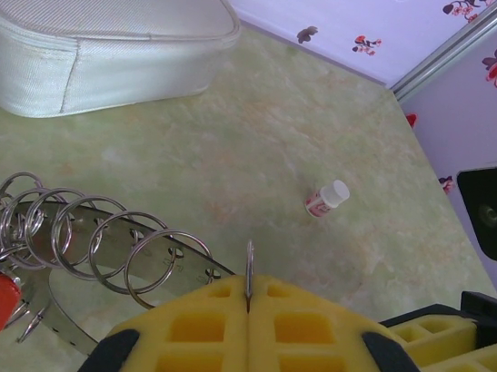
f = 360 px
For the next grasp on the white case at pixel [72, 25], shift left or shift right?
Left.
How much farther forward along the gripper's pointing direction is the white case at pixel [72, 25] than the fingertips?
~212 mm.
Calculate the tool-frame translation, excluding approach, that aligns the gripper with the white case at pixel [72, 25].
Left: 135 mm and up: 31 mm.
